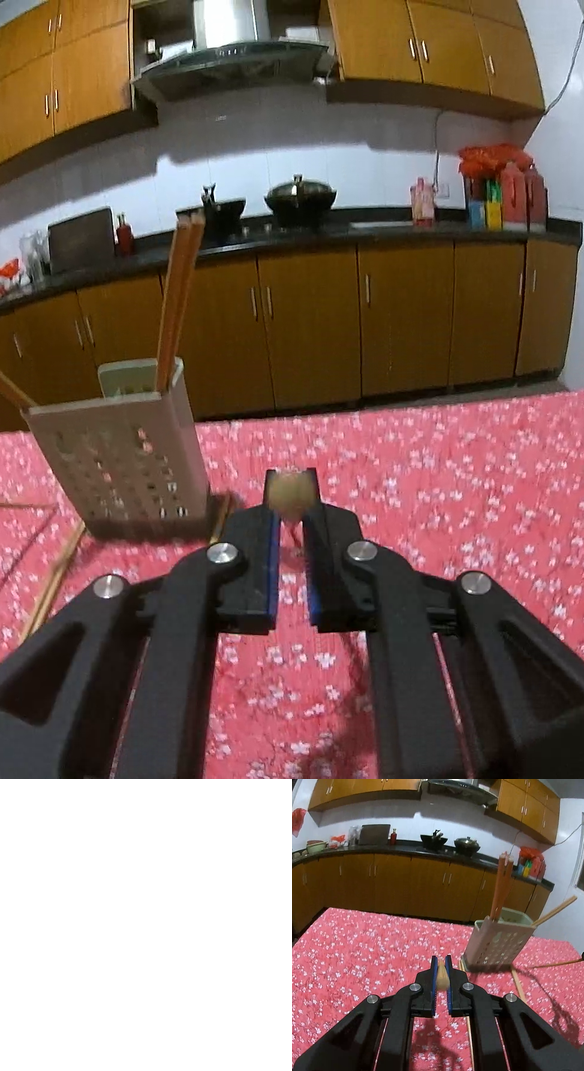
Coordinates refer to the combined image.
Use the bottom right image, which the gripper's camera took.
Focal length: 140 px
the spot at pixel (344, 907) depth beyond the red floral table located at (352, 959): 111 cm
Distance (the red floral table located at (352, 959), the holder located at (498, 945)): 31 cm
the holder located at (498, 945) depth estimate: 26 cm
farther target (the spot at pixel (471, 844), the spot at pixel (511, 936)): The spot at pixel (471, 844)
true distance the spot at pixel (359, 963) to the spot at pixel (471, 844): 154 cm
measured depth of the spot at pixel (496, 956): 28 cm
